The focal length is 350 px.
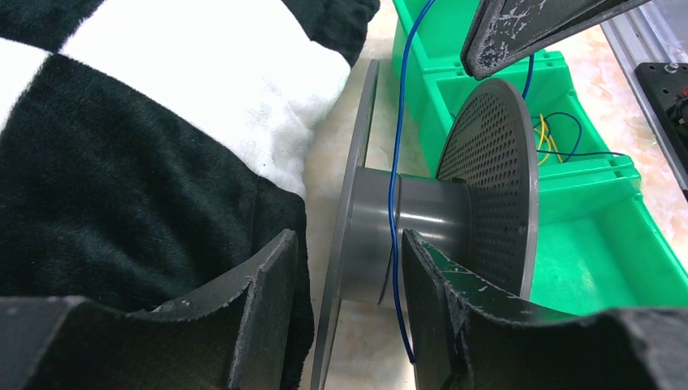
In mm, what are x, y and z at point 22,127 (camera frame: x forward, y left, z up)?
(131, 123, 26)

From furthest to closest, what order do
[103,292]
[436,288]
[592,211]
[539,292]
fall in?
[592,211]
[539,292]
[103,292]
[436,288]

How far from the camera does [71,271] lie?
12.4 cm

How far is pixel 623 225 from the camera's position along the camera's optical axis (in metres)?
0.309

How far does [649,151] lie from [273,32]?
0.412 m

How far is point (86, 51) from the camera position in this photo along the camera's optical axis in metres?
0.154

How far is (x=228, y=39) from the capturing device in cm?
21.9

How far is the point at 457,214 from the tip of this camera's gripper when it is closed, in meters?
0.069

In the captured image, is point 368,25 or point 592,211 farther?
point 368,25

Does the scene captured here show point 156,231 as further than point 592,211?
No

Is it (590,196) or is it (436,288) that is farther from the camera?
(590,196)

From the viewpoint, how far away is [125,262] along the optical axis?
0.454 ft

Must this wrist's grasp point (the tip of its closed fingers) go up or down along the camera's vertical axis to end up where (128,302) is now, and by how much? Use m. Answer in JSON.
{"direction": "down", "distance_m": 0.023}

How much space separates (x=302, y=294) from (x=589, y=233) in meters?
0.290

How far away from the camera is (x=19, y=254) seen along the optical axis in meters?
0.118

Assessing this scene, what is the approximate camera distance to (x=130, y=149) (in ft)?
0.494

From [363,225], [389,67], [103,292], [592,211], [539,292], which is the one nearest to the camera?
[103,292]

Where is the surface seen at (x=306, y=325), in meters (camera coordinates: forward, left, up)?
(0.180, 0.022, -0.067)

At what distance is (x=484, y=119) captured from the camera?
0.619 feet

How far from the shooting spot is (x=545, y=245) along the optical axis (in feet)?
1.056

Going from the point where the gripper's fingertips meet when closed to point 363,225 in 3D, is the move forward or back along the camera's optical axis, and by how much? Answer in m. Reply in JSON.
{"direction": "forward", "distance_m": 0.029}

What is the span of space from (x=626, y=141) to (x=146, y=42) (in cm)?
46.3

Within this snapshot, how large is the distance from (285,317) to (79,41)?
15.2cm

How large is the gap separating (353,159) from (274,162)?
11.0 centimetres

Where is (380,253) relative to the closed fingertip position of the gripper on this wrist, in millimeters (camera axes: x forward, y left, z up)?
(28, -15, -10)

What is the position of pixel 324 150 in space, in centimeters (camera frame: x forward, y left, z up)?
(36.6, 2.6, 4.6)

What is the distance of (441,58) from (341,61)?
0.200 m
